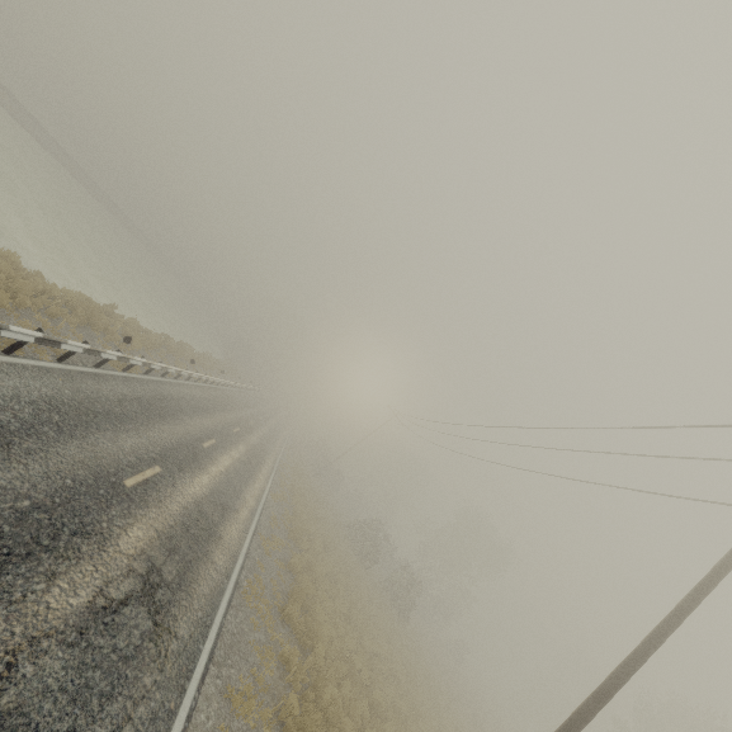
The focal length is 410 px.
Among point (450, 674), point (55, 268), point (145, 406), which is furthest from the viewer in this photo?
point (450, 674)

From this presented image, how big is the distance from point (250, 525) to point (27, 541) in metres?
9.97

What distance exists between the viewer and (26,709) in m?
4.37

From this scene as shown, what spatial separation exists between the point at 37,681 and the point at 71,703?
1.68 ft

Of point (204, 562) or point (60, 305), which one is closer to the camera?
point (204, 562)

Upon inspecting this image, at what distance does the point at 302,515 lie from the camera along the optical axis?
79.1 ft

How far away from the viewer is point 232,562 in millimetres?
11615

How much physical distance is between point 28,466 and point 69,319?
8.74 m

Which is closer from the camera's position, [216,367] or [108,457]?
[108,457]

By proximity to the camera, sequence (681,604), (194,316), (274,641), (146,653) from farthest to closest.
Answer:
(194,316) > (274,641) > (681,604) > (146,653)

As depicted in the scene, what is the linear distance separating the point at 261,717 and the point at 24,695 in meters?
5.34

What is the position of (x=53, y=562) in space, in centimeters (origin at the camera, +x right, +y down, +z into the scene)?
(-458, 291, 605)

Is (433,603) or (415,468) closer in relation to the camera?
(433,603)

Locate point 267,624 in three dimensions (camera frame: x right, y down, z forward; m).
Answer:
(-2.73, 7.22, 11.11)

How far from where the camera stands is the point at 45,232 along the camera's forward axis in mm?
21847

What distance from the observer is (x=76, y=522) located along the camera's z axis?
7076 mm

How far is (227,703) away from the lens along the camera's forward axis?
24.8 feet

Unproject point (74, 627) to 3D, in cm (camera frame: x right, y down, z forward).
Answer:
(-398, 359, 558)

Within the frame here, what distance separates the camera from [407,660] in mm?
22794

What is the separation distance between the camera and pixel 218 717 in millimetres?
7094

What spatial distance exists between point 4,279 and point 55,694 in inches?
435

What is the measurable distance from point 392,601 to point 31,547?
1154 inches
